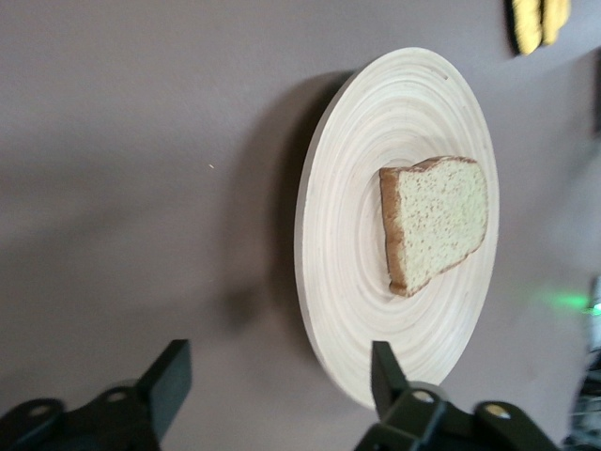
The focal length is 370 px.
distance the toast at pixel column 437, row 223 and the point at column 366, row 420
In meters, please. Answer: Roughly 0.203 meters.
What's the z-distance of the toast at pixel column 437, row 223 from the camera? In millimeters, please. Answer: 346 millimeters, roughly.
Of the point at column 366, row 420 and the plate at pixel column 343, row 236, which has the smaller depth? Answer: The plate at pixel column 343, row 236.
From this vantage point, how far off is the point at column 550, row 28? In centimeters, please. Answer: That's 57.8 centimeters.
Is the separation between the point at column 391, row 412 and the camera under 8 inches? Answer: yes
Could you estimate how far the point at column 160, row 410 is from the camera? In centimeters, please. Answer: It's about 12.2 centimeters away.
